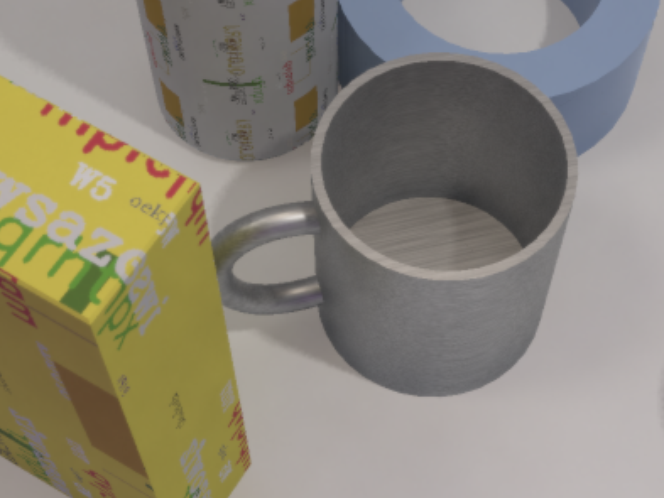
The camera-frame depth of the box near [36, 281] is 11.5 inches.
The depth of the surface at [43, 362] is 13.1 inches.
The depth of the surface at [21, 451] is 17.1 inches.
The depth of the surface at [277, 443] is 18.1 inches.
